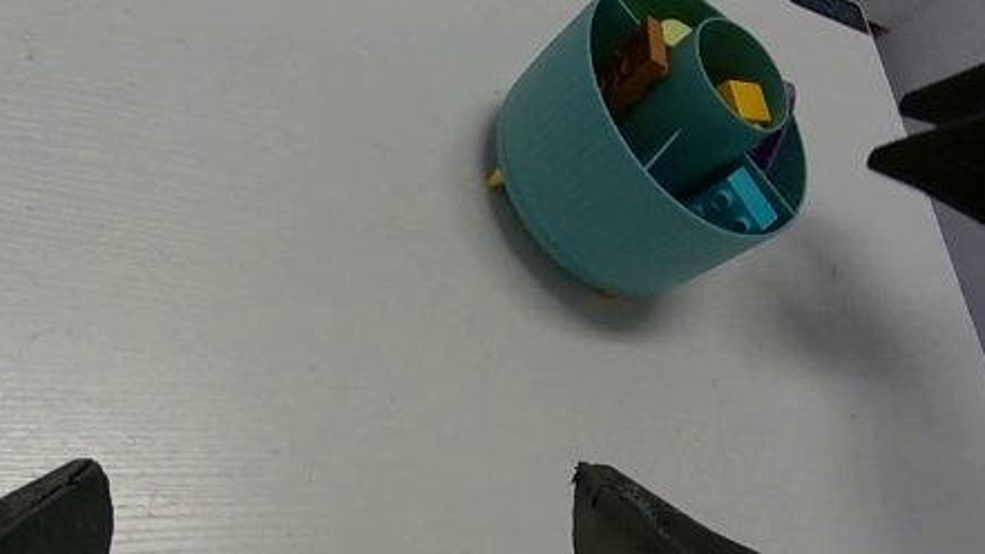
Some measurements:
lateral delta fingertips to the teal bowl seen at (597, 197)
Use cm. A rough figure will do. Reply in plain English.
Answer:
Maybe 11 centimetres right.
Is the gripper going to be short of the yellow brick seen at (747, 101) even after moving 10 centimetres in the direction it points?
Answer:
yes
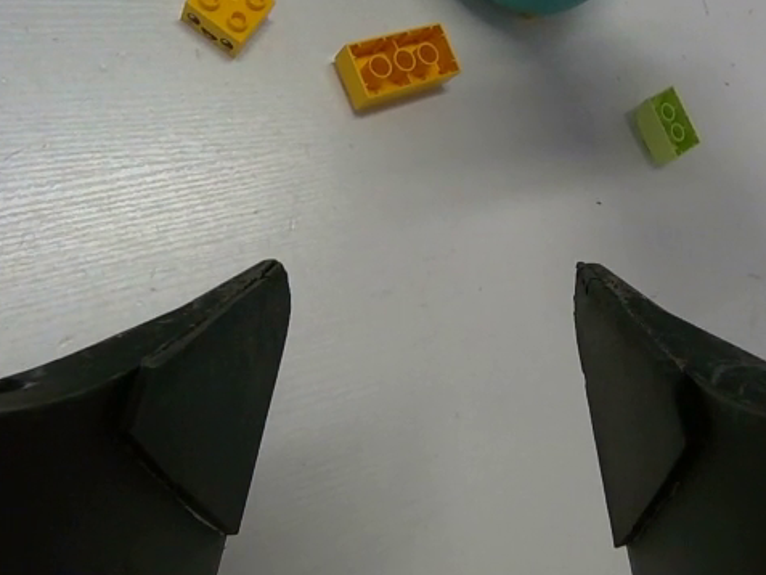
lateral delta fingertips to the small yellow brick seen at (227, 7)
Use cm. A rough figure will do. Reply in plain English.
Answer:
Maybe 11 centimetres left.
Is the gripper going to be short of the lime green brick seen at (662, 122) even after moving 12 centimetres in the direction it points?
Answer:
yes
